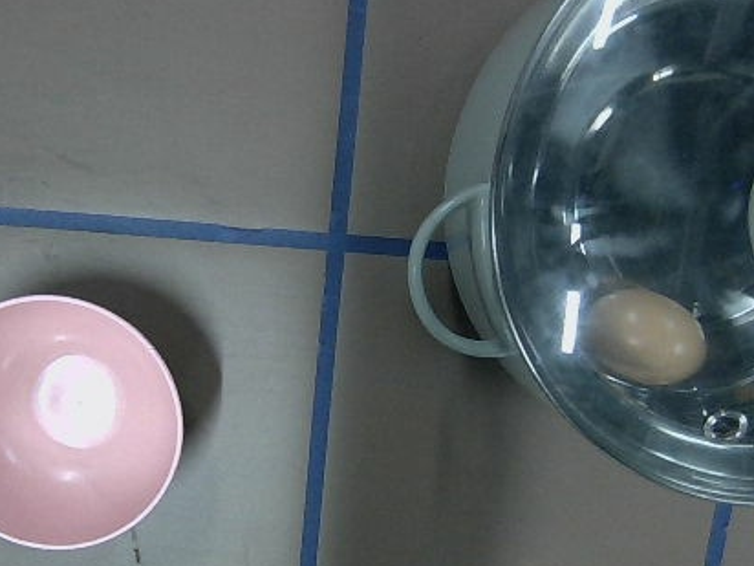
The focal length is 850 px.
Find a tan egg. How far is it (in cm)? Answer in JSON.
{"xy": [639, 336], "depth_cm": 40.1}
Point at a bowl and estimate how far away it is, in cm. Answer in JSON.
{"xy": [50, 400], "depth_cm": 48.0}
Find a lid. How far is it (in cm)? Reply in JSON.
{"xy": [679, 151], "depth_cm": 40.4}
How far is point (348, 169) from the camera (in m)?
0.460
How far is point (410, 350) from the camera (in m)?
0.479
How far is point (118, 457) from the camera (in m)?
0.478
